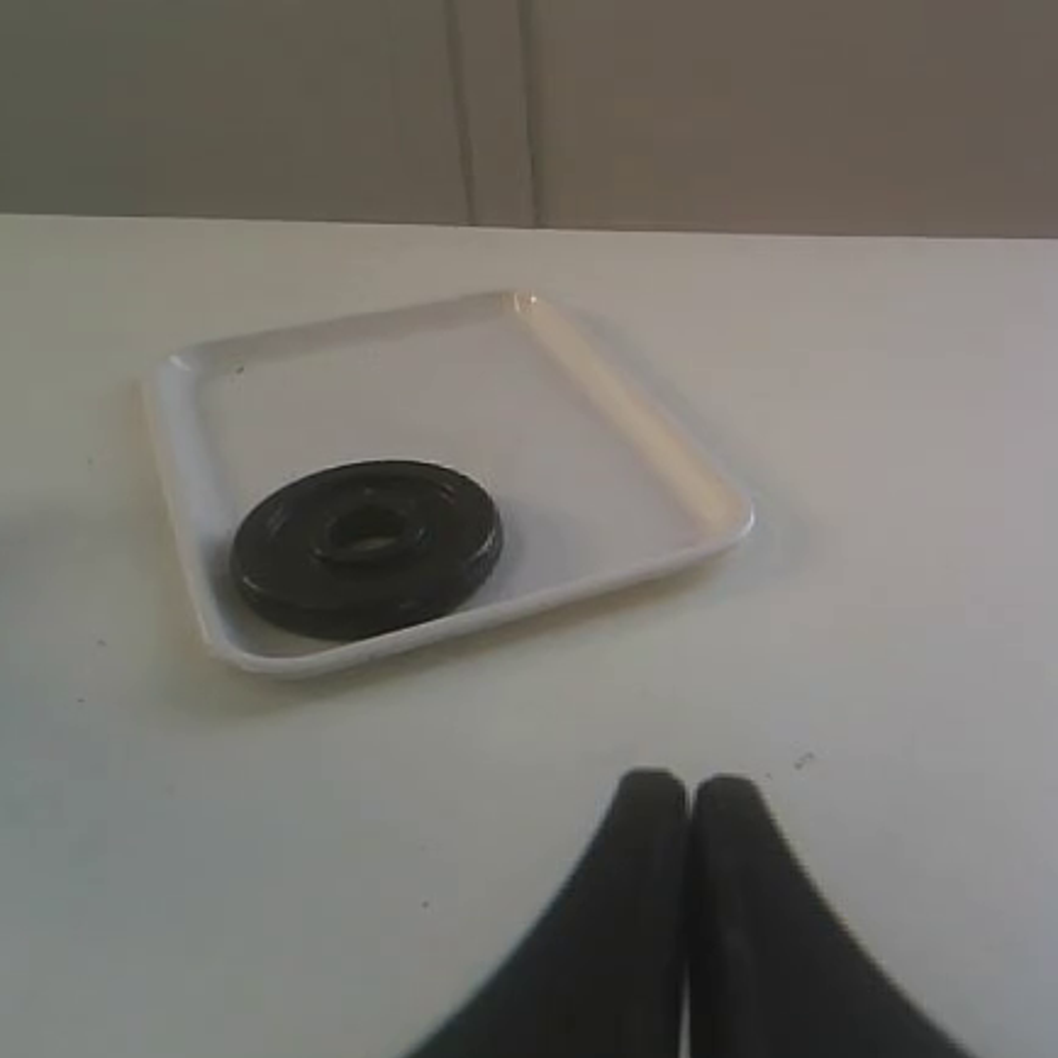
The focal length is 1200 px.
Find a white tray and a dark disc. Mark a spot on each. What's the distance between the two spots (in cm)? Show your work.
White tray: at (488, 388), depth ≈ 55.1 cm
Dark disc: at (364, 549), depth ≈ 42.0 cm
Gap in the image plane ≈ 7.5 cm
Depth gap = 55.1 − 42.0 = 13.1 cm
Distance = √(gap in the image plane² + depth gap²) = √(7.5² + 13.1²) = 15.1 cm
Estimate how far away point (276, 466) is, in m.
0.500
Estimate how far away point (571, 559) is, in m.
0.442
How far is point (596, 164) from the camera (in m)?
0.740
